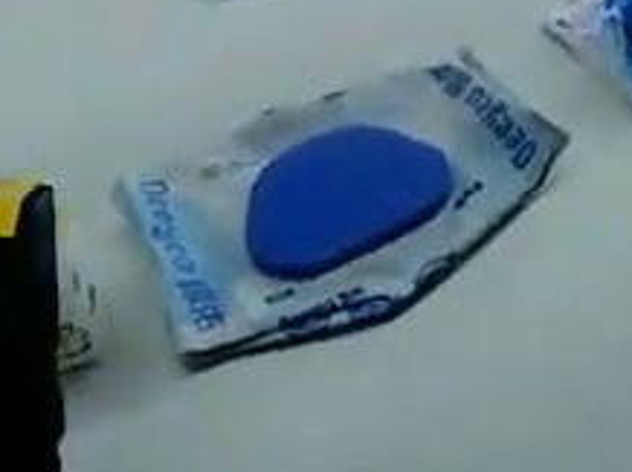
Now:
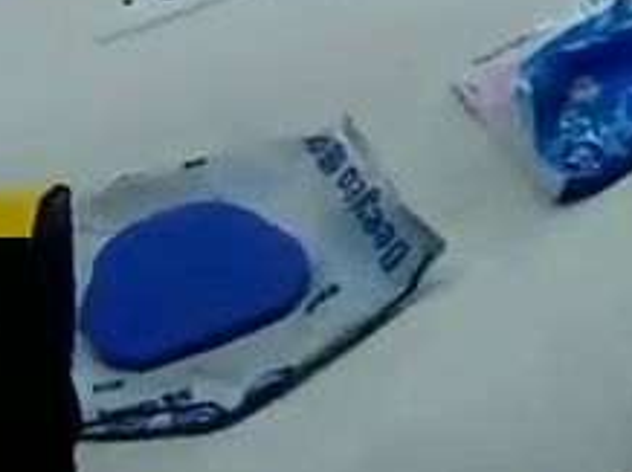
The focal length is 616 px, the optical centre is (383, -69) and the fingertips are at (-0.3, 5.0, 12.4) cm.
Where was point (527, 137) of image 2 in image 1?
[618, 56]
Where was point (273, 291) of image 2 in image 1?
[424, 193]
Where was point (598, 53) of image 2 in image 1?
out of view
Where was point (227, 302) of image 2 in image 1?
[383, 208]
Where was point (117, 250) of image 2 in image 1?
[273, 176]
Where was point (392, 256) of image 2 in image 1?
[523, 155]
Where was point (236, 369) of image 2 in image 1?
[399, 264]
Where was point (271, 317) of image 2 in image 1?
[425, 215]
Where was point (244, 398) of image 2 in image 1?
[415, 285]
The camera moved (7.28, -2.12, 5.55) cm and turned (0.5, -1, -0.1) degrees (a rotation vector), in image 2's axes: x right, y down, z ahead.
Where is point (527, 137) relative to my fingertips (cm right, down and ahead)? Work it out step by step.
Same point in image 1: (618, 56)
Lens distortion: too large to triangulate
Depth ≈ 28.6 cm
Right of the camera ≈ 7.1 cm
Down from the camera ≈ 10.2 cm
From the fingertips = (right, down, depth) - fingertips = (7.1, 10.2, 28.6) - (-0.3, 5.0, 12.4) = (7.4, 5.2, 16.2) cm
Between the fingers? no
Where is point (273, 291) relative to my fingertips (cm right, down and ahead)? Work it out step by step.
Same point in image 1: (424, 193)
Lens distortion: too large to triangulate
Depth ≈ 22.9 cm
Right of the camera ≈ -4.7 cm
Down from the camera ≈ 15.5 cm
From the fingertips = (right, down, depth) - fingertips = (-4.7, 15.5, 22.9) - (-0.3, 5.0, 12.4) = (-4.4, 10.5, 10.5) cm
Between the fingers? no
